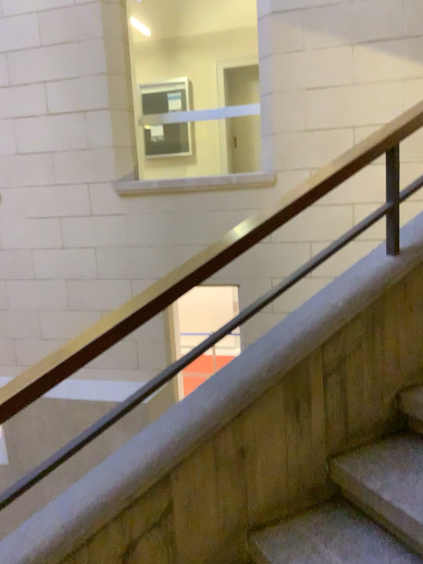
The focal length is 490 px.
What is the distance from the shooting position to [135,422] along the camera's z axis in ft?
5.27

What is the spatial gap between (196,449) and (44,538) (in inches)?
18.3

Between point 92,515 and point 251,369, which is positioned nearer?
point 92,515

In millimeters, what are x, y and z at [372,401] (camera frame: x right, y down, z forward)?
(563, 419, 1723)

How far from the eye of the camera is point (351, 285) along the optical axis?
175 cm

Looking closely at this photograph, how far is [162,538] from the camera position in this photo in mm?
1409

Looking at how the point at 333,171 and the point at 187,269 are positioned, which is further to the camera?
the point at 333,171

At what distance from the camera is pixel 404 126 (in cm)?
170

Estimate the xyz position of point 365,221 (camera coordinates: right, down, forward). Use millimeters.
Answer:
(549, -215, 1741)

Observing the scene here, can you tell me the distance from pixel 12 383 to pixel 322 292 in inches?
42.6

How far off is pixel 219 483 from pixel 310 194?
0.94 m

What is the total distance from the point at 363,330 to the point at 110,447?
914 mm

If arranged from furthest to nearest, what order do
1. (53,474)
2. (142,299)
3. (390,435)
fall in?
(390,435) > (53,474) > (142,299)

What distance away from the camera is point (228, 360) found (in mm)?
1725

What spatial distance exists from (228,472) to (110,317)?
60cm

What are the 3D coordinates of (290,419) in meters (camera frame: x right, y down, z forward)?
(0.25, 0.44, 1.56)

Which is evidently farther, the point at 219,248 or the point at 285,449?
the point at 285,449

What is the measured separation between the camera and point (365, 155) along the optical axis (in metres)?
1.66

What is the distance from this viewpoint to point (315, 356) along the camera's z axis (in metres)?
1.58

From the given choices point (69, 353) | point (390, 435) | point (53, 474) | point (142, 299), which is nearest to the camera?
point (69, 353)

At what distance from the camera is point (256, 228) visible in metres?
1.48

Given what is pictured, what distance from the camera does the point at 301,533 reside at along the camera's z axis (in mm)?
1482

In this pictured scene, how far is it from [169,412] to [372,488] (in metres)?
0.65
